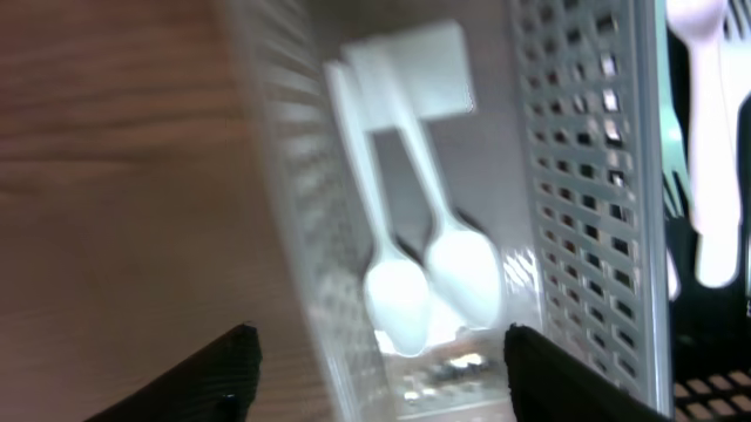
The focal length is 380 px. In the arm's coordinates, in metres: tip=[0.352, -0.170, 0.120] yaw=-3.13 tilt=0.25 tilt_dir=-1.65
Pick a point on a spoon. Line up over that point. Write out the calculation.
Spoon: at (397, 288)
Going straight down, the gripper lands at: (371, 223)
Gap right in the picture ≈ 0.016 m
Gap up in the picture ≈ -0.041 m
Picture right, in the arm's axes = (cos(yaw), sin(yaw)) = (cos(-3.13), sin(-3.13)) = (-1.000, -0.012)
Picture up, in the arm's axes = (-sin(yaw), cos(yaw)) = (0.012, -1.000)
Move = gap right × picture right + gap up × picture up = 0.016 × (-1.000, -0.012) + (-0.041) × (0.012, -1.000) = (-0.016, 0.041) m
Goal = tip + move = (0.352, -0.170) + (-0.016, 0.041) = (0.336, -0.129) m
Length of the move = √((-0.016)² + 0.041²) = 0.044 m
Lined up before the move (within 0.02 m)? 0.044 ≥ 0.02, so no
